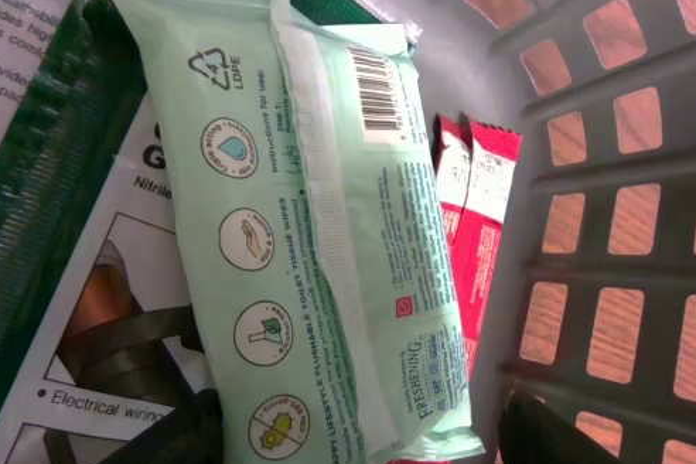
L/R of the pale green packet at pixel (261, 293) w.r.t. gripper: Left.
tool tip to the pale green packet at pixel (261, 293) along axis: 1.3 cm.
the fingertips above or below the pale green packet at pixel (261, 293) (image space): Below.
